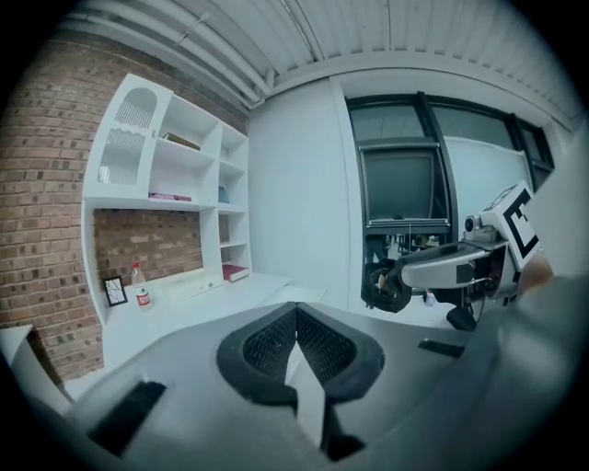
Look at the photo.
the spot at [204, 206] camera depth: 75.5 centimetres.
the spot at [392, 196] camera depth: 123.0 centimetres.
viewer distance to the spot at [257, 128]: 139.1 centimetres.
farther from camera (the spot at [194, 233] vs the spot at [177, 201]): The spot at [194, 233].
